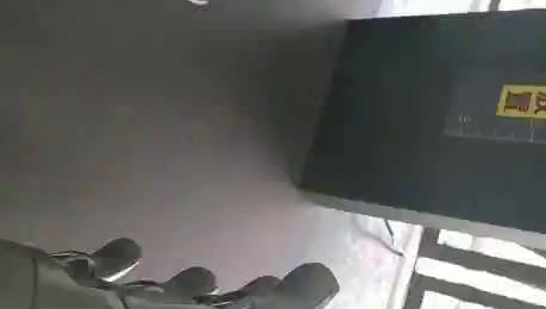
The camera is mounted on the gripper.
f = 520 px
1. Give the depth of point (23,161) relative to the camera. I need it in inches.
7.0 in
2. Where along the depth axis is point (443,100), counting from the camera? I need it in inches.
13.9 in
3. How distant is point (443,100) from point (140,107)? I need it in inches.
8.3 in
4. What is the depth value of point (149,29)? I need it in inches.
8.8 in
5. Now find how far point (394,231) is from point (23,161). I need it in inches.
21.8 in
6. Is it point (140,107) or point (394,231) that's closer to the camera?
point (140,107)
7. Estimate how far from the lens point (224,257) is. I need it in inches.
12.5 in
